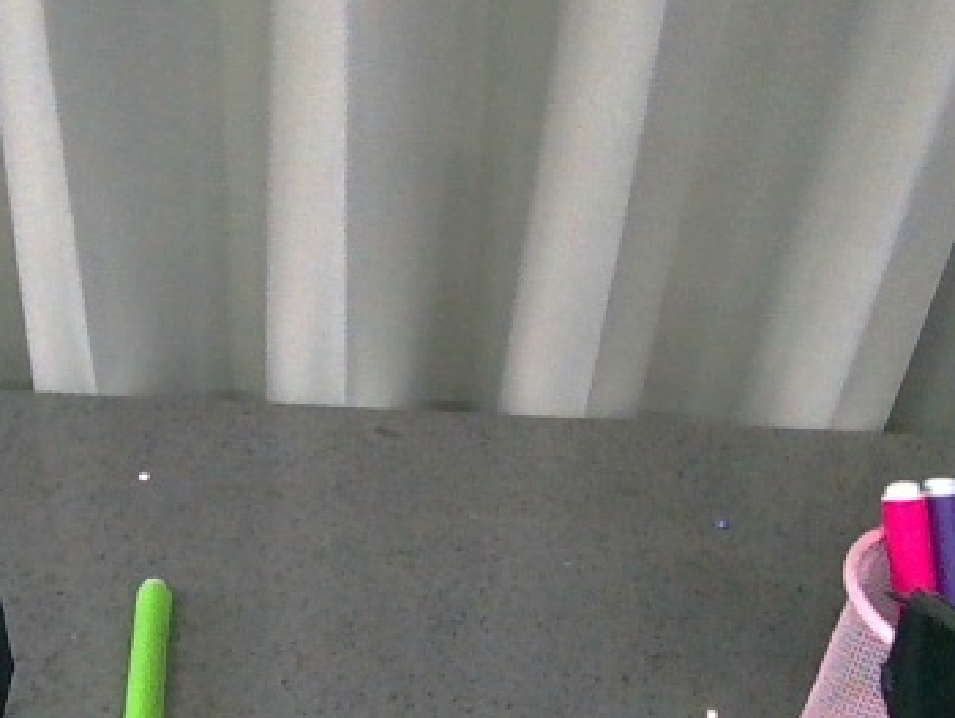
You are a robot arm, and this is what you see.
> How much lateral travel brings the tool tip in line with the purple pen?
Right by 8.0in.
